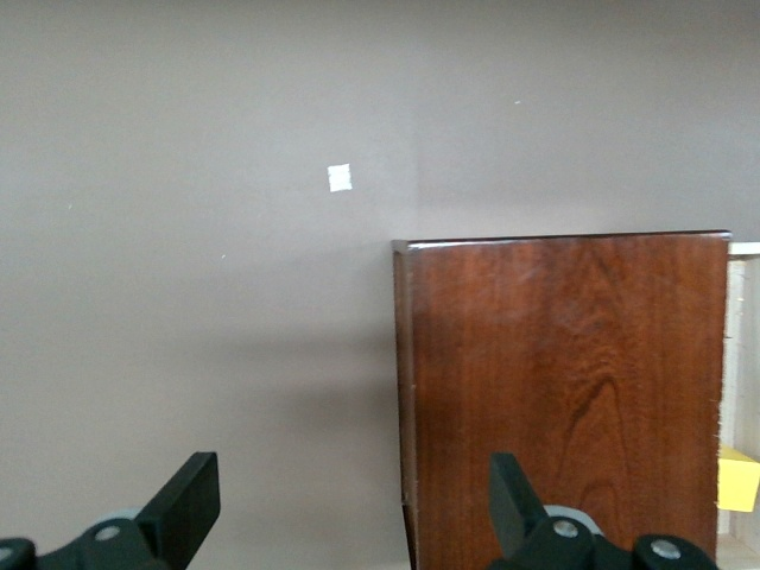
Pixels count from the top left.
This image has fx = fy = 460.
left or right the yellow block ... Right
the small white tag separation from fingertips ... 0.43 meters
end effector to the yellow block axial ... 0.25 meters
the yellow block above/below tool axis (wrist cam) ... 0.13 meters down
